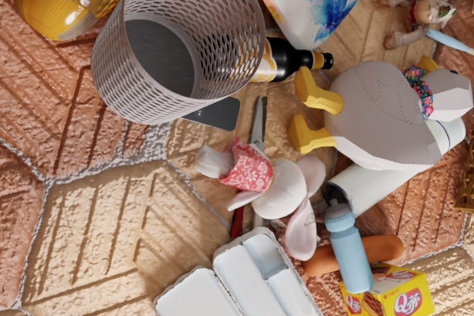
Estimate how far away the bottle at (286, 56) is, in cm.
94.1
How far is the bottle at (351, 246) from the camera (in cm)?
95.5
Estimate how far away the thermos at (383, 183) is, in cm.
102.3
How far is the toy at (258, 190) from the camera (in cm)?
91.1
